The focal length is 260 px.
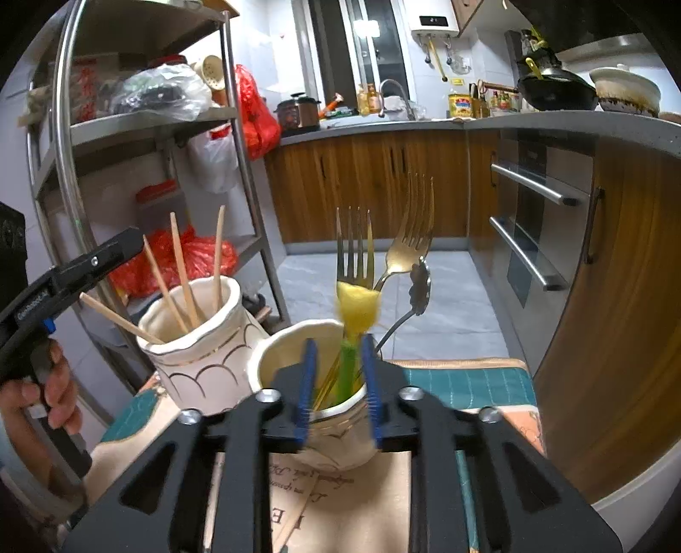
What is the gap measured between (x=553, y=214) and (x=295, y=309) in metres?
1.117

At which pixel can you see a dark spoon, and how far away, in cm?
[419, 287], 12.4 cm

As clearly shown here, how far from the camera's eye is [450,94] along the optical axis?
1263mm

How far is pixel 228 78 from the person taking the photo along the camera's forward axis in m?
0.550

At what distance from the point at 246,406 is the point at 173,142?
1051 mm

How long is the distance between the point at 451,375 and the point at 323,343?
13.7cm

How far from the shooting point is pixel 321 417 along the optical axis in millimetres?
115

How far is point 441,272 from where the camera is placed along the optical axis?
1350mm

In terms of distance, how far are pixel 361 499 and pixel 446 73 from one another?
2164 millimetres

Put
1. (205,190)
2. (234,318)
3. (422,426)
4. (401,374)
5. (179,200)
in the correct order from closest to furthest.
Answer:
1. (422,426)
2. (401,374)
3. (234,318)
4. (179,200)
5. (205,190)

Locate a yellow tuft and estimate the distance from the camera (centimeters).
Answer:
[358,309], 13.4 centimeters

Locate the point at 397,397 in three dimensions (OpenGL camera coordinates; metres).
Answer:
(0.018, -0.038, -0.078)

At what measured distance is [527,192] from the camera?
1.964 ft

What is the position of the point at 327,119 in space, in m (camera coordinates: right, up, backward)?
(-0.108, 1.270, -1.773)

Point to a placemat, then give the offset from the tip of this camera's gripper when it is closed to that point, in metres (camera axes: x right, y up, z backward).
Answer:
(468, 383), offset (0.118, -0.059, -0.083)

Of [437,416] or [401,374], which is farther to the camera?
[401,374]

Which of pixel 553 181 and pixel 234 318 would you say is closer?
pixel 234 318

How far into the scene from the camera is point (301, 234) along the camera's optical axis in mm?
1698

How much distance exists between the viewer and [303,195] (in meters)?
1.540

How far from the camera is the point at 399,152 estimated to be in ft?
4.214
